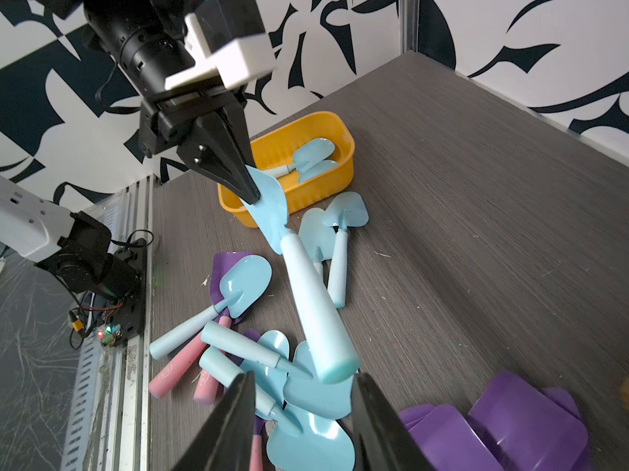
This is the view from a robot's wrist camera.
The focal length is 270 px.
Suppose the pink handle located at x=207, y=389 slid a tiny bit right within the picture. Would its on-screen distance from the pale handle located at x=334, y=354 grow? no
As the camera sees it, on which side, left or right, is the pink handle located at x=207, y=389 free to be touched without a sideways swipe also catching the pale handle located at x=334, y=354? left
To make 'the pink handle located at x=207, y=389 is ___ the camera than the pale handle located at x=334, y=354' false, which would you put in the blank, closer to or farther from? closer to
